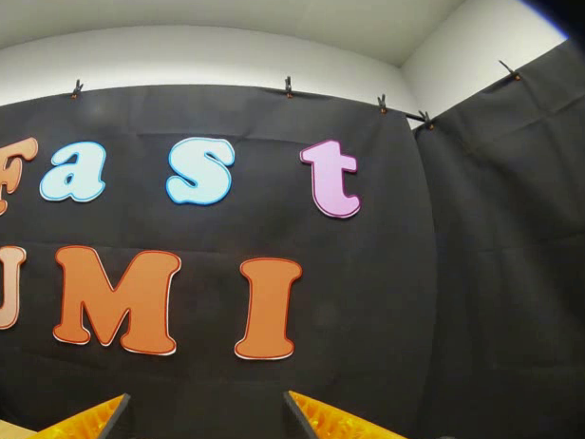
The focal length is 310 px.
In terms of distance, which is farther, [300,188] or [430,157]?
[430,157]

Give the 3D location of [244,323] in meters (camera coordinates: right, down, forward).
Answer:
(-0.114, 0.301, 0.734)

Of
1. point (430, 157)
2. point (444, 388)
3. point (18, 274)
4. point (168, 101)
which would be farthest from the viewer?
point (430, 157)

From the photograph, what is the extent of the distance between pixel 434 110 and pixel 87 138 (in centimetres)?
191.6

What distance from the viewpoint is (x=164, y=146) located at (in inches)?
32.93

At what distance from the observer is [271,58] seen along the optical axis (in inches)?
59.36

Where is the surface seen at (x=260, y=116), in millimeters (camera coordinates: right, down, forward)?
(-86, -396, 984)

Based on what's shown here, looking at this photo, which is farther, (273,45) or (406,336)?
(273,45)

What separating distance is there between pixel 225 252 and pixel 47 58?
62.76 inches

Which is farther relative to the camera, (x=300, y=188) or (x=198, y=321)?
(x=300, y=188)

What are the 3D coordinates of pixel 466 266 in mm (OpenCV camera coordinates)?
(584, 140, 874)

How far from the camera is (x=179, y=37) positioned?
1391mm

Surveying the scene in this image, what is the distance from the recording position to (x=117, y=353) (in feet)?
2.041

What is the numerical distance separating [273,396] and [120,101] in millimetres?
1136

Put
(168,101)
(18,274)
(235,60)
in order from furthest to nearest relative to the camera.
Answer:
(235,60) → (168,101) → (18,274)

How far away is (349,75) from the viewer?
1.654 m

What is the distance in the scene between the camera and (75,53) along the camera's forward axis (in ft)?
3.689

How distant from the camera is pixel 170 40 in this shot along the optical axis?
1.362m

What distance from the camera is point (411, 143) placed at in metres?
1.148

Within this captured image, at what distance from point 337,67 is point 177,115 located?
1206mm

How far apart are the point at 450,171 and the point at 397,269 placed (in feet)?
1.669

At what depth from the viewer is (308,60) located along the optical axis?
1.592 meters

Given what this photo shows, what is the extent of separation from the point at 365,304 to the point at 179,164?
2.292 ft
